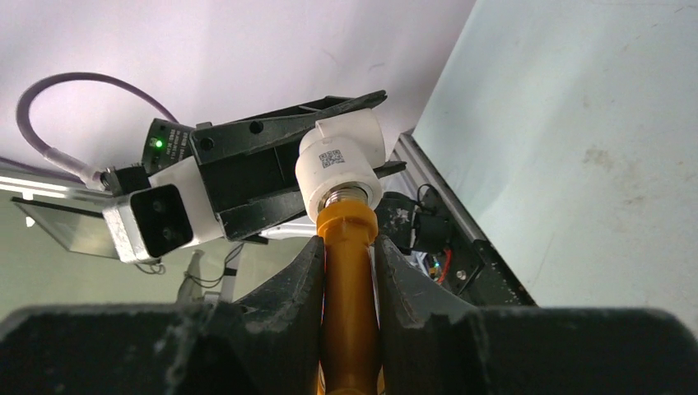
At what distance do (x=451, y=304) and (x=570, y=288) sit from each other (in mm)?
365

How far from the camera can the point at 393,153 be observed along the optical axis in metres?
0.834

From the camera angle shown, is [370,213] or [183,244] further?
[183,244]

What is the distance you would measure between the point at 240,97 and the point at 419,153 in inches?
14.81

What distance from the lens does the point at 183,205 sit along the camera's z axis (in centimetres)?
23.5

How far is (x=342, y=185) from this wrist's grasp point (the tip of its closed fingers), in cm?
2.6

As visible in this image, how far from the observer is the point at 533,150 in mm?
447

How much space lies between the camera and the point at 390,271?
100 mm

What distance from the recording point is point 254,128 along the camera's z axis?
0.721 ft

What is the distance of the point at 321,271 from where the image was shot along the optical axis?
12.0 centimetres

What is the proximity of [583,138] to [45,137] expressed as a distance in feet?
2.965

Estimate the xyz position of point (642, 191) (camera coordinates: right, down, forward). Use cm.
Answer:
(26.6, -0.6, 32.1)

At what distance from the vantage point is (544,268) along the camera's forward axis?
0.401m

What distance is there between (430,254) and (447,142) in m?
0.202

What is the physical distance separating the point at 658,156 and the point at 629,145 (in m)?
0.029

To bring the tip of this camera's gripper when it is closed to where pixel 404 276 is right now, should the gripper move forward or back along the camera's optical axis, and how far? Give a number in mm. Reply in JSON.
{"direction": "back", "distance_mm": 54}

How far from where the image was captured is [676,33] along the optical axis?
0.320 m

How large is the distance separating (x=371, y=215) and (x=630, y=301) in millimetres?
303

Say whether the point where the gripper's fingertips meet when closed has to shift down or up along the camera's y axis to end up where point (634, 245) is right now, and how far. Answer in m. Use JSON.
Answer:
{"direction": "down", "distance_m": 0.025}

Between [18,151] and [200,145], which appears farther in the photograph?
[18,151]

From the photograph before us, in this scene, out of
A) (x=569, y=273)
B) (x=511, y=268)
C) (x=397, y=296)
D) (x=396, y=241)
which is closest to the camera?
(x=397, y=296)

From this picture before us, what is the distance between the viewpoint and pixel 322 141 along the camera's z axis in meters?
0.180

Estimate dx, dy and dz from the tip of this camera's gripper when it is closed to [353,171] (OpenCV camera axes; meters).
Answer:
(0.001, -0.030, 0.008)

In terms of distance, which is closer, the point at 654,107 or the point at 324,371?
the point at 324,371

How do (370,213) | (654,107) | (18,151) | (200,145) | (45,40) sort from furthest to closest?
(18,151) → (45,40) → (654,107) → (200,145) → (370,213)

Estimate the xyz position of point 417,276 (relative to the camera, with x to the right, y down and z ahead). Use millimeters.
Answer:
(18, 21, 96)

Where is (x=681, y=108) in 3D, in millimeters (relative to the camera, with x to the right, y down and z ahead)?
(287, -78, 304)
